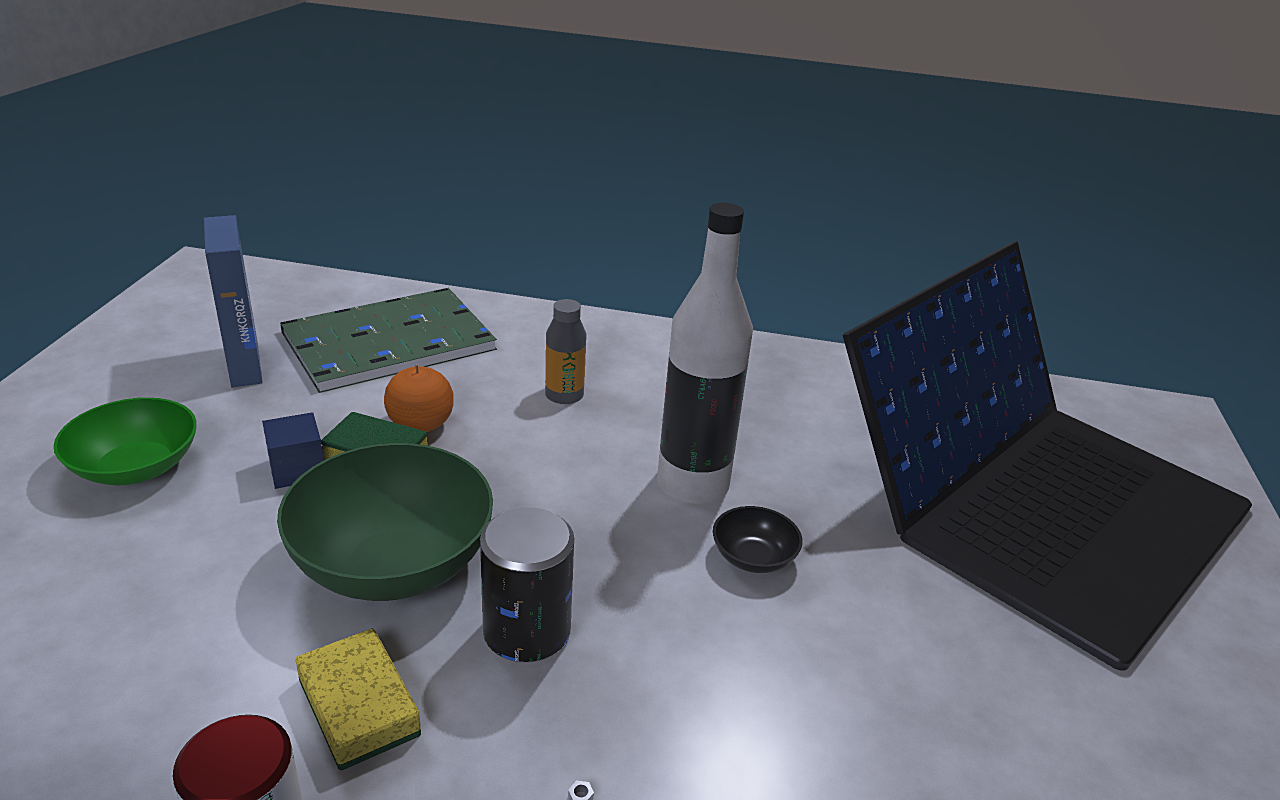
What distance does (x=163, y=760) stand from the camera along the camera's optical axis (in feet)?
2.35

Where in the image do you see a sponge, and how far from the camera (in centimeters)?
[358,698], 74.1 centimeters

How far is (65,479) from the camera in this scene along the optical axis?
966 millimetres

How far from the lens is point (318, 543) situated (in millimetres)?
890

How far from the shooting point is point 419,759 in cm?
73.3

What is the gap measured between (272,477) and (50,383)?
12.62 inches

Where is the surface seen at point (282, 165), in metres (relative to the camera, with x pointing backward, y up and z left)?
(-3.399, 0.804, 1.226)

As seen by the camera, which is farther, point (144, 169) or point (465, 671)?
point (144, 169)

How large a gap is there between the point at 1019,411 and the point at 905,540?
0.841 feet

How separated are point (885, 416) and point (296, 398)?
638mm

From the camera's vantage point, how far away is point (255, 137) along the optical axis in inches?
141.83

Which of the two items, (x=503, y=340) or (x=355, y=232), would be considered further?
(x=355, y=232)

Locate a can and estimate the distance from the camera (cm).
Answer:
(526, 583), 76.1 cm

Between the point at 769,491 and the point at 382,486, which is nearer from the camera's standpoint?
the point at 382,486

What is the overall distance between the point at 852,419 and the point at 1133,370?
1817mm

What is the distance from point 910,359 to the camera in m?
0.98

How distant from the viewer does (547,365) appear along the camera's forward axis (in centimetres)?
111.6

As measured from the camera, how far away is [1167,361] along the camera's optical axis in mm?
2672

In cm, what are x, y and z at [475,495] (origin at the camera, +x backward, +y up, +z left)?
(-91.9, -8.9, 15.2)
